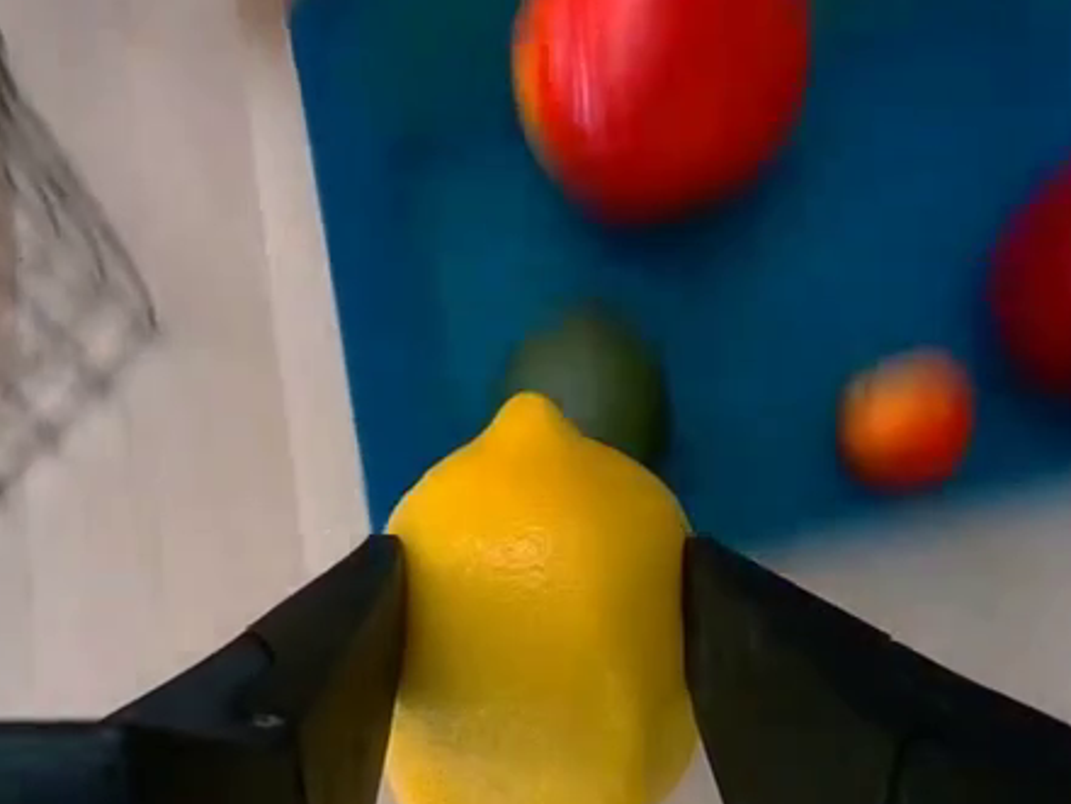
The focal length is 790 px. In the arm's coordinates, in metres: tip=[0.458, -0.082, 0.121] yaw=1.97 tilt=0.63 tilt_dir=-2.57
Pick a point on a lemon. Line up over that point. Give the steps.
Lemon: pixel (537, 627)
Where the gripper would land: (526, 573)
Gap right in the picture ≈ 0.002 m
Gap up in the picture ≈ -0.008 m
Picture right, in the arm's axes = (cos(yaw), sin(yaw)) = (cos(1.97), sin(1.97)) = (-0.389, 0.921)
Picture up, in the arm's axes = (-sin(yaw), cos(yaw)) = (-0.921, -0.389)
Move = gap right · picture right + gap up · picture up = 0.002 · (-0.389, 0.921) + (-0.008) · (-0.921, -0.389) = (0.007, 0.005) m
Goal = tip + move = (0.458, -0.082) + (0.007, 0.005) = (0.465, -0.077) m
Distance to move = √(0.007² + 0.005²) = 0.009 m
Lined up already (within 0.02 m)? 0.009 < 0.02, so yes
